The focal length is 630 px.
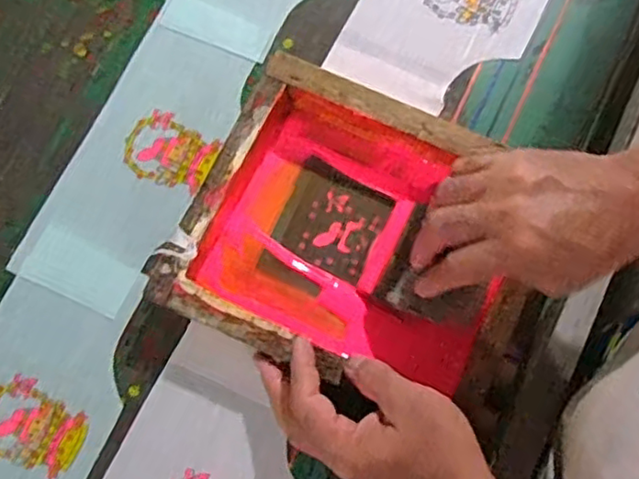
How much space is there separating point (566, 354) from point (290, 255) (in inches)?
9.28

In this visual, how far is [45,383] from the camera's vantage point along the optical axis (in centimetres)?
50.9

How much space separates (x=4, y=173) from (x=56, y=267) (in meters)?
0.103

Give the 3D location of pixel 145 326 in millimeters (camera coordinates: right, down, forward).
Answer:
(-141, 70, 518)

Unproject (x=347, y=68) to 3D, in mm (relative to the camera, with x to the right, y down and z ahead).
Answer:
(25, -151, 558)

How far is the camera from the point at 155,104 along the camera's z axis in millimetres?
562

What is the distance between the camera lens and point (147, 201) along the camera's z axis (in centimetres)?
54.1

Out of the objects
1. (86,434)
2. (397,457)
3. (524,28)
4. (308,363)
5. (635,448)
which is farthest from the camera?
(524,28)

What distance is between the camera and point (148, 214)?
53.8 centimetres

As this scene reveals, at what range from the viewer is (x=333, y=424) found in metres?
0.420

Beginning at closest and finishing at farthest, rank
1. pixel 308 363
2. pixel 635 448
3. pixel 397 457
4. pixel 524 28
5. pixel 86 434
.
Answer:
pixel 635 448 < pixel 397 457 < pixel 308 363 < pixel 86 434 < pixel 524 28

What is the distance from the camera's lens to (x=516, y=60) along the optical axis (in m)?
0.557

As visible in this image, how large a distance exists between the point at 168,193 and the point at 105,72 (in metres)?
0.133

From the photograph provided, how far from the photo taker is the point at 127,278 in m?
0.525

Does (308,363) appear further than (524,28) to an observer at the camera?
No

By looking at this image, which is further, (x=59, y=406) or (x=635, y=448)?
(x=59, y=406)

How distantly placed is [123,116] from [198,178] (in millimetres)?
91

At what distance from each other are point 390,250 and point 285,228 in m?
0.090

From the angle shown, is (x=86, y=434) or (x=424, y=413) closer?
(x=424, y=413)

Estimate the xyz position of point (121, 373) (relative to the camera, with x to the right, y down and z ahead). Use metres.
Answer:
(-0.157, 0.107, 0.508)

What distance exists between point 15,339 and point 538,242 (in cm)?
40.7

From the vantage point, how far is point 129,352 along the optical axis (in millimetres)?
511

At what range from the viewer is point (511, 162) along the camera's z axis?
1.347 feet
